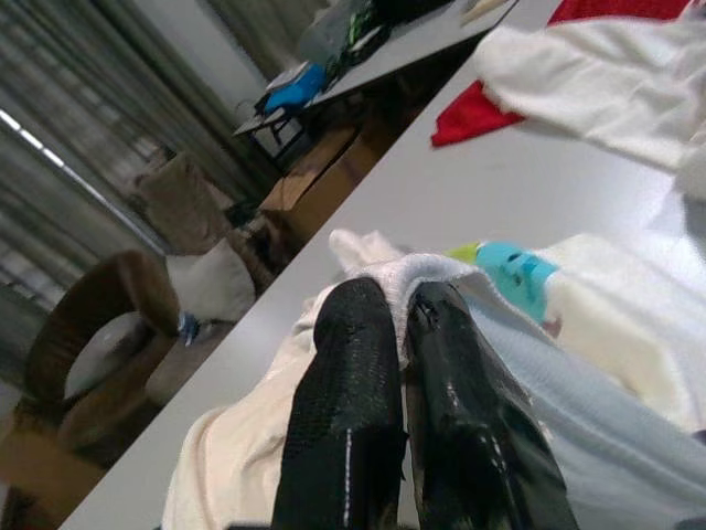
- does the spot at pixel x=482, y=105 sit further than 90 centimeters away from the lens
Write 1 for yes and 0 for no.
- 0
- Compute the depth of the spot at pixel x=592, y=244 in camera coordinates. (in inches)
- Somewhere near 13.2 inches.
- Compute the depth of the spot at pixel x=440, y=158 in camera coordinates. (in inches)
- It's roughly 24.2 inches from the lens.
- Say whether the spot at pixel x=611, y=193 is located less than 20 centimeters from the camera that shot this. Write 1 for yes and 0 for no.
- 0
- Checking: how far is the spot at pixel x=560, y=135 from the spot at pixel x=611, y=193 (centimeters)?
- Around 12.8 centimeters.
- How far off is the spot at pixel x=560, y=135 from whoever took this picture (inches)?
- The depth is 18.9 inches.
